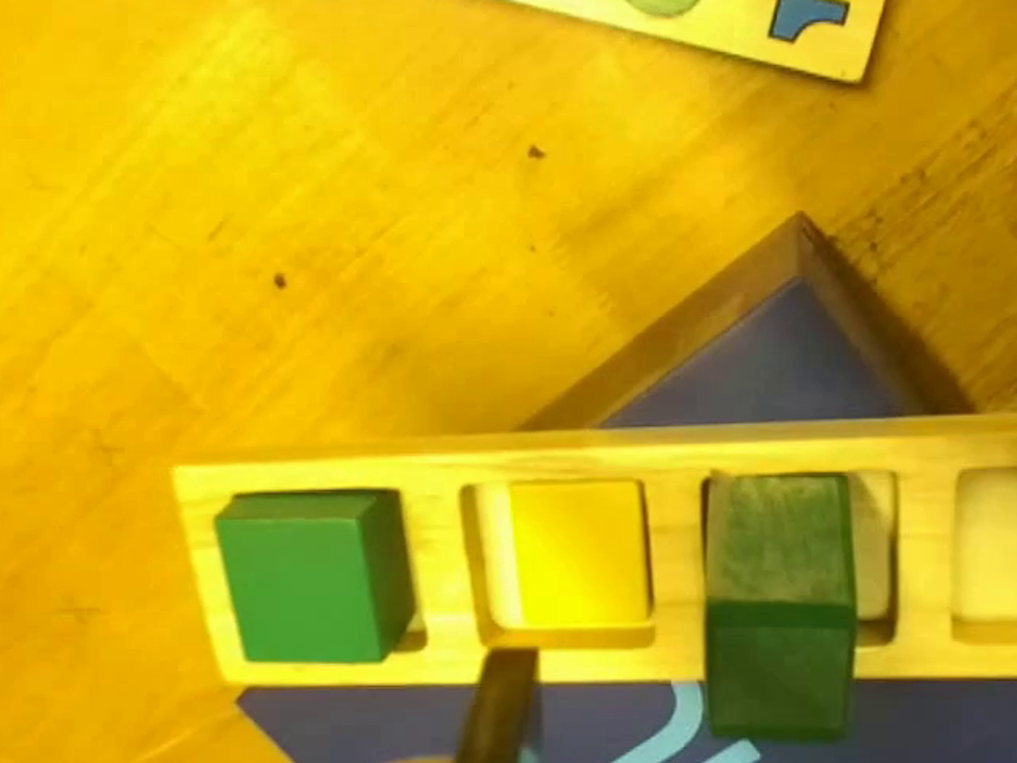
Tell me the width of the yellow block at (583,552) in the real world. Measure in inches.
1.3in
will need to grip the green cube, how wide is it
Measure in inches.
1.0in
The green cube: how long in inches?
1.9in
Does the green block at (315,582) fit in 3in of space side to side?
yep
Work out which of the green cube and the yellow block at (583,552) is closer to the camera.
the green cube
